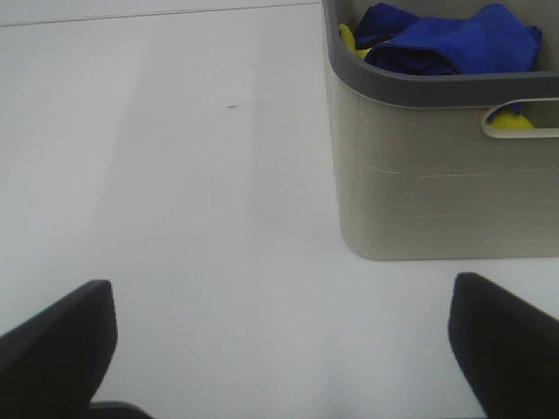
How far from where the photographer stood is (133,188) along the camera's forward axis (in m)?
0.472

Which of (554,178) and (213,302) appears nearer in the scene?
(554,178)

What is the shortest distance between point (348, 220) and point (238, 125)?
21.9cm

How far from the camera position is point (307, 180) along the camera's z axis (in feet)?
1.532

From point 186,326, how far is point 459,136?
10.28 inches

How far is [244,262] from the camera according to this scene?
408 mm

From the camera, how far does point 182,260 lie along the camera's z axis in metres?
0.412

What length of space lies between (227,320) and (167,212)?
13.7 cm

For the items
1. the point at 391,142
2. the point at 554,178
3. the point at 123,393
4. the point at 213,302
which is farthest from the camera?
the point at 213,302

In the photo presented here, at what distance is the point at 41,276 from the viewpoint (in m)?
0.409

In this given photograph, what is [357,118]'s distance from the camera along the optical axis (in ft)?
0.878

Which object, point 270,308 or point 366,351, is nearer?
point 366,351

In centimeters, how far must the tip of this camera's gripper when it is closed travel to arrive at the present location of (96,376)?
4.9

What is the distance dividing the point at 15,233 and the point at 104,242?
94 millimetres

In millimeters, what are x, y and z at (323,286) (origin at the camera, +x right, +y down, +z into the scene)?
(39, 82, 388)

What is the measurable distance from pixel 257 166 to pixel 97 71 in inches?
11.58

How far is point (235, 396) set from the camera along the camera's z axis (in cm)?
33.4

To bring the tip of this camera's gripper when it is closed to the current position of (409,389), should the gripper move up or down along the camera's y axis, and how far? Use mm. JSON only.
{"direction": "down", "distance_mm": 116}

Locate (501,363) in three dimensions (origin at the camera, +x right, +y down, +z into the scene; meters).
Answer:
(0.049, 0.038, 0.098)

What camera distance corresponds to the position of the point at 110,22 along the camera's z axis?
27.12 inches

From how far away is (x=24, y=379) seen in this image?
7.9cm

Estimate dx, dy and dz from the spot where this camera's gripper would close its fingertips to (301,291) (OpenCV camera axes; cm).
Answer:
(1.9, 5.5, 26.6)

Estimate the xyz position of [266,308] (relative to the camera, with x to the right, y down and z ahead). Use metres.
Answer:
(-0.011, 0.099, 0.378)

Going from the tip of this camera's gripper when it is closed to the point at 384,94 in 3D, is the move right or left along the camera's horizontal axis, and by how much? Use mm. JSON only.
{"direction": "right", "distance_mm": 56}

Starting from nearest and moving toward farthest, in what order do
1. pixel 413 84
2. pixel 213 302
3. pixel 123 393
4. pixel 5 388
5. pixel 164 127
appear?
1. pixel 5 388
2. pixel 413 84
3. pixel 123 393
4. pixel 213 302
5. pixel 164 127

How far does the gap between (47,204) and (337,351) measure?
0.331 m

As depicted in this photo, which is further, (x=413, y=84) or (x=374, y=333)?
(x=374, y=333)
